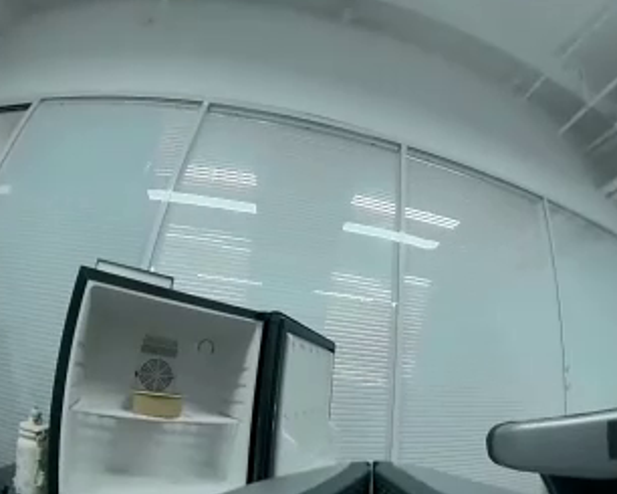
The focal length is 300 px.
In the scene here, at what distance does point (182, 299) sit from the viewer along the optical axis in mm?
631

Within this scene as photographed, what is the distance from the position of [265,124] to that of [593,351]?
8.076 feet

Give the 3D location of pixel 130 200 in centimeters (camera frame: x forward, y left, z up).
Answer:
(136.9, 81.6, 23.5)

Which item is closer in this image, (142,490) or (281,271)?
(142,490)

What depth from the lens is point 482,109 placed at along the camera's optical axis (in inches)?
78.45

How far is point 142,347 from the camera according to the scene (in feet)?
2.376

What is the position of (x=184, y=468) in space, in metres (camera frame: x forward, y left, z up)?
(0.656, 0.355, -0.561)

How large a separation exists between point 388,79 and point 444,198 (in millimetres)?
912

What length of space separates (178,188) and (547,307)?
2.094 metres

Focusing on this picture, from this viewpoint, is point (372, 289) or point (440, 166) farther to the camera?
point (440, 166)

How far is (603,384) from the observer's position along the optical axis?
4.266ft

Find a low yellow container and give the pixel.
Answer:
(158,404)

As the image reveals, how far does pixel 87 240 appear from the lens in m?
1.267

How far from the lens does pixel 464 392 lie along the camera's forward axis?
3.840ft

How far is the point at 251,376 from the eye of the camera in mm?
662

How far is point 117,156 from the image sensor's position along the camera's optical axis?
1454mm

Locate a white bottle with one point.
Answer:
[29, 454]

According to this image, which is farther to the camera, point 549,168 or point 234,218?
point 549,168

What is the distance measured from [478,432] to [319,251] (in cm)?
114.7
